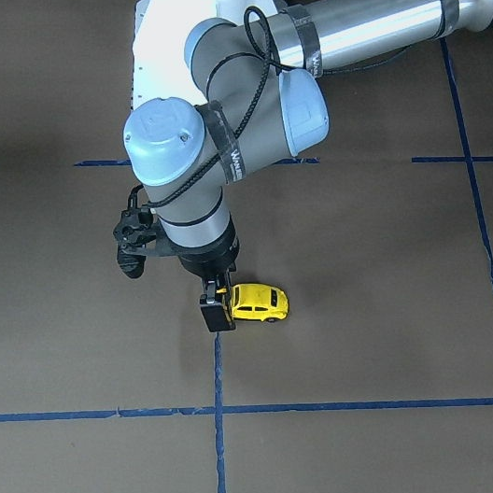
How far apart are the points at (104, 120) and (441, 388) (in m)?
0.656
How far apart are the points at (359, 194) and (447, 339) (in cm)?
26.0
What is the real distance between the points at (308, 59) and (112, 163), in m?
0.391
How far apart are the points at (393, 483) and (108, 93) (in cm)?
74.1
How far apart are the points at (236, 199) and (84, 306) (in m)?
0.276
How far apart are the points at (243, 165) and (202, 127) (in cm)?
5.5
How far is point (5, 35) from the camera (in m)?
1.076
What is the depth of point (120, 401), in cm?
83.2
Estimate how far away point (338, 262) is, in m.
0.928
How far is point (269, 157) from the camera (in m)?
0.634
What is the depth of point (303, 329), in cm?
88.3
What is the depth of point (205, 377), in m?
0.851
